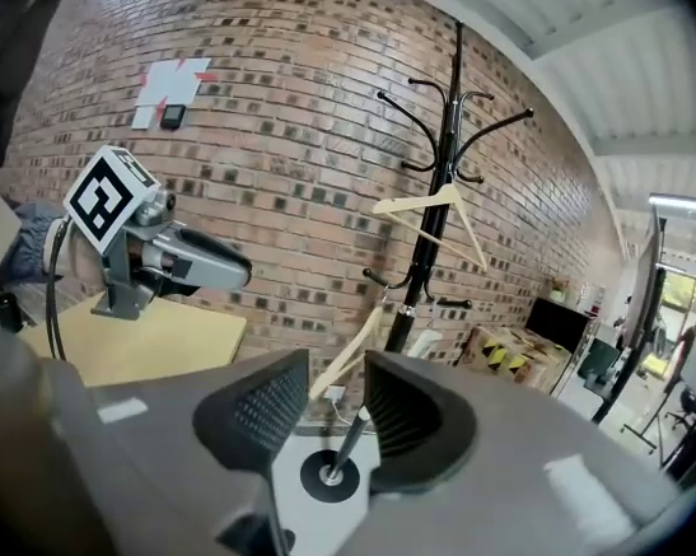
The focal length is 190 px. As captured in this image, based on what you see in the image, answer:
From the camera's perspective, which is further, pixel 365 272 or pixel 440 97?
pixel 440 97

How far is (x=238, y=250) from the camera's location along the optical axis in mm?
583

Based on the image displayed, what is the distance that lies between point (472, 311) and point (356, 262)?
670 mm

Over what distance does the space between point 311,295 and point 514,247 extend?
104.6 cm

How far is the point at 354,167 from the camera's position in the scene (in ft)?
1.905

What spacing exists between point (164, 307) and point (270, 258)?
1.434ft

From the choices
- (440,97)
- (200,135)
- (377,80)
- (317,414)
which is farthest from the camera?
(317,414)

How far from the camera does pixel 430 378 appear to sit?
2.95 inches

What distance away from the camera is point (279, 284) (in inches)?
25.61

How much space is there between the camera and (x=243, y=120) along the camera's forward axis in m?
0.450

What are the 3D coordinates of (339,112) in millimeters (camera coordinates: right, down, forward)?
(-22, -548, 509)

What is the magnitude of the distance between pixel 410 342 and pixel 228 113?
1148mm

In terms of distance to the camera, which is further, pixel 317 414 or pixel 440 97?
pixel 317 414

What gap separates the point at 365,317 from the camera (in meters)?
0.767

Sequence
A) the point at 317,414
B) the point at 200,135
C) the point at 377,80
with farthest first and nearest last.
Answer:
the point at 317,414, the point at 377,80, the point at 200,135

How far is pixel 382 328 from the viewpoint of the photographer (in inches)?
31.57

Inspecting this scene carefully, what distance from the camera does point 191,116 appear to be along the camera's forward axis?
0.395 metres

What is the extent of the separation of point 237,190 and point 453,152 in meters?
0.631

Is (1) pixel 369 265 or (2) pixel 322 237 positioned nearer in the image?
(2) pixel 322 237

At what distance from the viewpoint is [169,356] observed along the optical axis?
0.368 metres

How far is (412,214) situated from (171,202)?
70.0 cm

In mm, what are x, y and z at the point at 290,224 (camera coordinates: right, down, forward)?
(-187, -174, 597)

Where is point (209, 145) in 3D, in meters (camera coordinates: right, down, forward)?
(-0.450, -0.423, 0.450)
